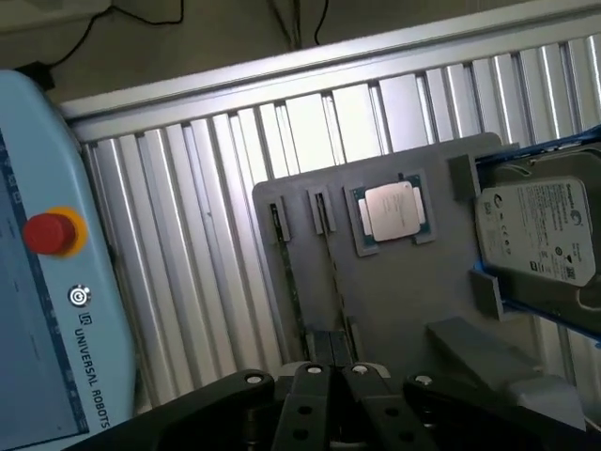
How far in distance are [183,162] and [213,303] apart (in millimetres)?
122

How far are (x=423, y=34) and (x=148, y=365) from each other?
0.362 meters

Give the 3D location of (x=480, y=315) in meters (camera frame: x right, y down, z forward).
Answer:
(0.150, 0.071, 0.306)

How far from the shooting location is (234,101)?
1.001 ft

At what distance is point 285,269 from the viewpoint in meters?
0.305

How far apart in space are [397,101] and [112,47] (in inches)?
46.05

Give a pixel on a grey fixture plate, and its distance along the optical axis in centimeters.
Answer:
[394, 292], 30.4 centimeters

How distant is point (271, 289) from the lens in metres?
0.316

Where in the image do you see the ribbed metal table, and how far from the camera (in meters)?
[188,244], 0.313 meters

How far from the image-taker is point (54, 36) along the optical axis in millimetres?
1149

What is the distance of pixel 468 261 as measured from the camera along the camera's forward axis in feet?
0.995

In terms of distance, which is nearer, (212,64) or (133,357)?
(133,357)

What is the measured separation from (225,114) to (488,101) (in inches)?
8.62

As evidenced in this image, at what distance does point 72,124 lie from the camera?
12.34 inches

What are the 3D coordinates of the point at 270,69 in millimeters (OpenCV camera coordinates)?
(-24, -131, 302)

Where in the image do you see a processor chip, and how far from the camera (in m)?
[391, 211], 0.287 m

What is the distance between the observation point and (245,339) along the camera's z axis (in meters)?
0.317

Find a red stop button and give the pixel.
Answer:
[50, 233]

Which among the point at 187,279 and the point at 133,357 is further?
the point at 187,279

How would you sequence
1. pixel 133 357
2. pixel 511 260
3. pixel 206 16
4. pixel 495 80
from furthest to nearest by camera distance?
pixel 206 16, pixel 495 80, pixel 133 357, pixel 511 260

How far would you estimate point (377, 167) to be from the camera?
0.300m
